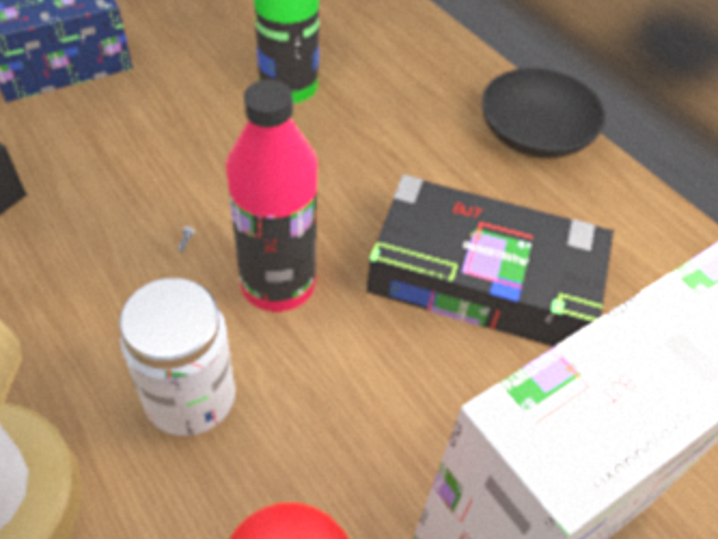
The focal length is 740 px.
In this image, the depth of the bowl @ (542, 113) is roughly 74.5 centimetres.
The estimated distance from the bowl @ (542, 113) to the spot at (529, 39) is 13.5 centimetres.
The spot at (270, 180) lies at a distance from the spot at (374, 279) of about 14.6 centimetres.
Relative to the camera, the spot at (130, 117) sits at a depth of 71.6 centimetres.
Of the spot at (615, 80) and the spot at (285, 244), the one in front from the camera's view is the spot at (285, 244).
The estimated depth of the spot at (574, 330) from the camera is 56.0 centimetres.
In camera coordinates, the spot at (270, 180) has a depth of 47.7 centimetres.
From where the picture was taken, the spot at (374, 279) is about 58.8 centimetres away.
